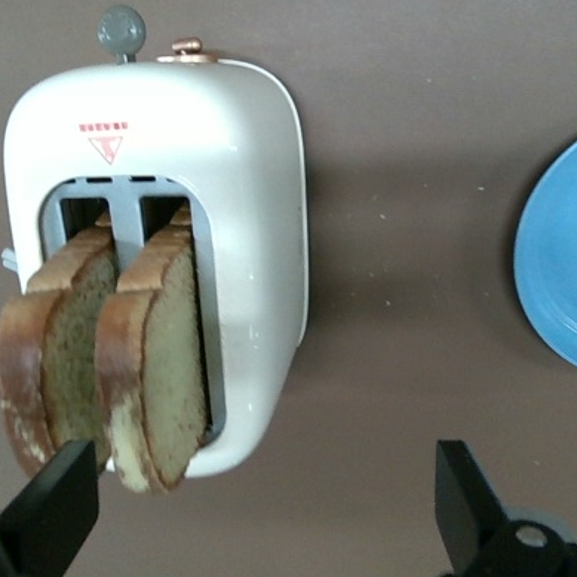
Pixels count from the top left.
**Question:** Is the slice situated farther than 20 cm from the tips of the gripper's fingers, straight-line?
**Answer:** no

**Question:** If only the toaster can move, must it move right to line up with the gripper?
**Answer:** yes

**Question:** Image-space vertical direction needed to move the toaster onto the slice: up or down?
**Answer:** down

